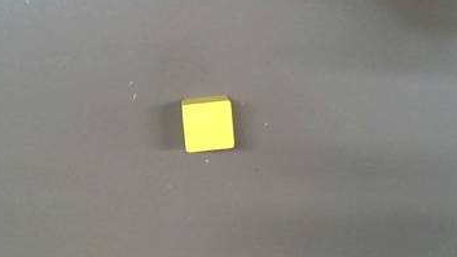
- I'm curious how wide the yellow block is. In cm, please.
= 4.9
- How far away from the viewer does the yellow block sit (cm)?
= 50.4
